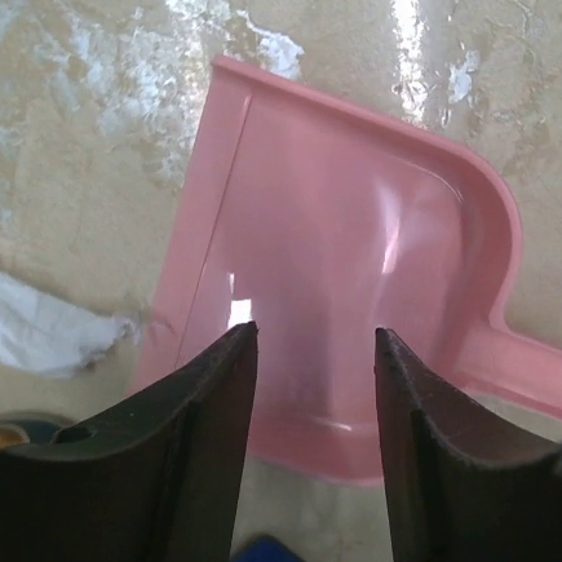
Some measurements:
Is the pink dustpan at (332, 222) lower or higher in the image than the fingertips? higher
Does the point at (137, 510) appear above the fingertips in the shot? no
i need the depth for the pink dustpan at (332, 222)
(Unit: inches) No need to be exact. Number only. 8
